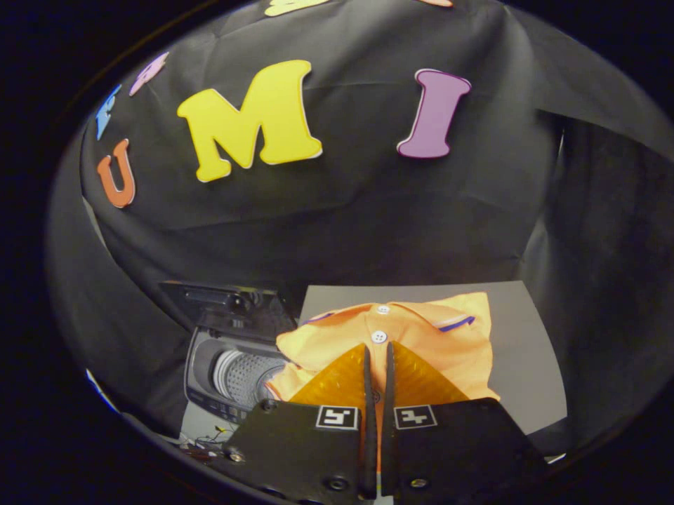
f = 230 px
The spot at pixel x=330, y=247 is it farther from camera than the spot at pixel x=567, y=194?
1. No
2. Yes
2
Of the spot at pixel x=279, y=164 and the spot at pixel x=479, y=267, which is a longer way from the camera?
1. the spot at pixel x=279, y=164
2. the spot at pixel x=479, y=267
2
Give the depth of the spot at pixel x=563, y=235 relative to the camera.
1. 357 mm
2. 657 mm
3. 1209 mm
1
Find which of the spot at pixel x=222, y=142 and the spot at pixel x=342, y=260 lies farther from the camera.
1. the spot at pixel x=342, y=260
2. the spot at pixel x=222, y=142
1
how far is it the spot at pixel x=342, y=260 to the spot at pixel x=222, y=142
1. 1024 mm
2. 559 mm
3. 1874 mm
2
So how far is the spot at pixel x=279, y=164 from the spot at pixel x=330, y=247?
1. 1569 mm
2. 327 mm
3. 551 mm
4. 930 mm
2
